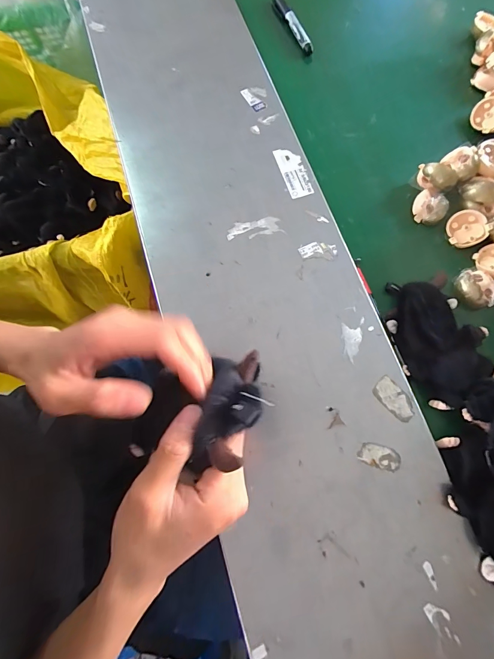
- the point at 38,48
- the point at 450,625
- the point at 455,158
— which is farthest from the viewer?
the point at 38,48

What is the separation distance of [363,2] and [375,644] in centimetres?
86.0

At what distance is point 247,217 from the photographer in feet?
1.371

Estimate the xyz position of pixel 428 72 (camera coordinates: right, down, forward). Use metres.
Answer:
(0.296, -0.419, 0.485)

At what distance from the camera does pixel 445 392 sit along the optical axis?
0.367 meters

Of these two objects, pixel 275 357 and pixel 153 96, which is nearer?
pixel 275 357

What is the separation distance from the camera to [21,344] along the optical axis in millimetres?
285

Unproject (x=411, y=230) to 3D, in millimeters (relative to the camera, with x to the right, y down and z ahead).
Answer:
(228, -138, 436)

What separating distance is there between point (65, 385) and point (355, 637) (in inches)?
13.38

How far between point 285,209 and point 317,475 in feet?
1.018

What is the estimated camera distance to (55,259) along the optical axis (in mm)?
611

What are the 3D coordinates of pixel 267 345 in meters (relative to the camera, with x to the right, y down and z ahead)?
(0.026, 0.016, 0.386)

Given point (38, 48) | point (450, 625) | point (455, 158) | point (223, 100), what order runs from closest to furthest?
1. point (450, 625)
2. point (455, 158)
3. point (223, 100)
4. point (38, 48)

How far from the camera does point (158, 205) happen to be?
427 millimetres

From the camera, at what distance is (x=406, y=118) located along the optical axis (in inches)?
18.46

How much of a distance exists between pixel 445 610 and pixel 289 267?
1.213ft

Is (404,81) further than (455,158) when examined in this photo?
Yes

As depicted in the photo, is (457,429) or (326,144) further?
(326,144)

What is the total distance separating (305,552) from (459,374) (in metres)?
0.244

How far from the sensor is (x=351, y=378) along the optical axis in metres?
0.374

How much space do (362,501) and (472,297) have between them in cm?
27.0

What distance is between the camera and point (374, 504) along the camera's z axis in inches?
13.63

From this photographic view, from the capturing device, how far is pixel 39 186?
2.163ft
